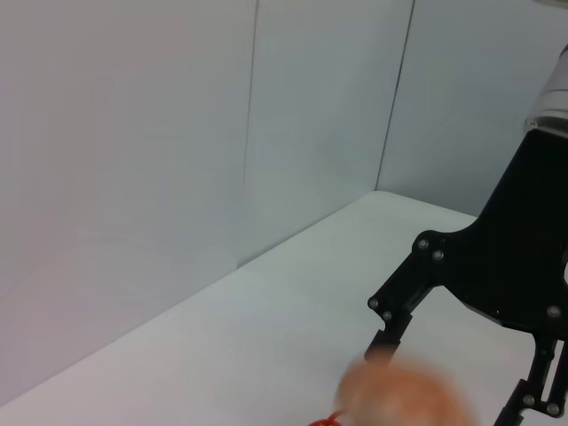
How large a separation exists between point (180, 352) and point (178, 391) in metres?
0.047

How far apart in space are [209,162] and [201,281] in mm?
129

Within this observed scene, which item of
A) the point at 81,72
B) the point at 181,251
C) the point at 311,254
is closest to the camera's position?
the point at 81,72

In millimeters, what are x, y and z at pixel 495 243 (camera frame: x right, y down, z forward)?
(93, 12, 234)

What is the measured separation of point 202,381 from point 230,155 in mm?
217

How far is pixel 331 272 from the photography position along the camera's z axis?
2.065ft

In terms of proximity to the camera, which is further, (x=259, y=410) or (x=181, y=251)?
(x=181, y=251)

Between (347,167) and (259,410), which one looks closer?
(259,410)

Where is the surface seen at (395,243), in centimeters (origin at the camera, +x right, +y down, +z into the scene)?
(15.6, 3.8, 72.0)

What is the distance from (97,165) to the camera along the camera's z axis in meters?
0.404

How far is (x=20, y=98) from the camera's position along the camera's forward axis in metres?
0.339

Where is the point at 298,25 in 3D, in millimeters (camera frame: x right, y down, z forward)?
(22, -200, 571)

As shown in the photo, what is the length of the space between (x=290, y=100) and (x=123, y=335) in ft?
0.994

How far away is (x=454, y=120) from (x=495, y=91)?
69mm

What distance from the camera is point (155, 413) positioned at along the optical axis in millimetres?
406

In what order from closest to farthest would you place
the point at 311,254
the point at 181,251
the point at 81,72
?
1. the point at 81,72
2. the point at 181,251
3. the point at 311,254

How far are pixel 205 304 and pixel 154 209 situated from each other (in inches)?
4.94

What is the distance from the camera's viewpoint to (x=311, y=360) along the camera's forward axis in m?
0.479

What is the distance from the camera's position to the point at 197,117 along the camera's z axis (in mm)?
480

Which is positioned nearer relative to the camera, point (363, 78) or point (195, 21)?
point (195, 21)

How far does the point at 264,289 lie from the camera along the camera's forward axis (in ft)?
1.902

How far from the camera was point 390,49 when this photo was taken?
0.785 m

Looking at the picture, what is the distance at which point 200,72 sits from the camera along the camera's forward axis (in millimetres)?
466
